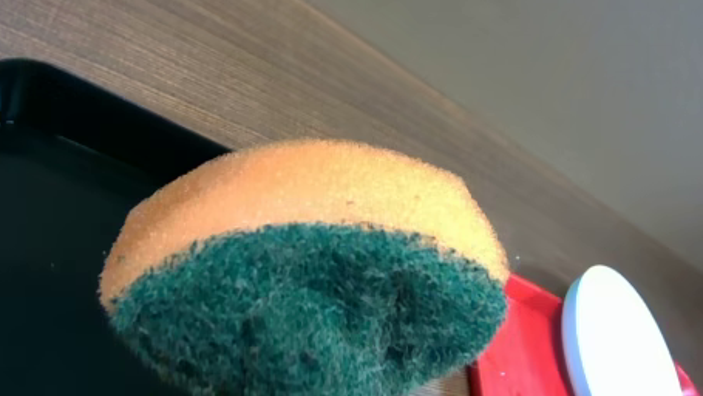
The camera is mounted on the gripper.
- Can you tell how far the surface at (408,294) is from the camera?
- 72 millimetres
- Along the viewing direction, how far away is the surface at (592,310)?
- 490 millimetres
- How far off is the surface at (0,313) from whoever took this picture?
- 185 millimetres
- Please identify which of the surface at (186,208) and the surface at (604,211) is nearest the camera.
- The surface at (186,208)
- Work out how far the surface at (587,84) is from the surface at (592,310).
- 236 millimetres
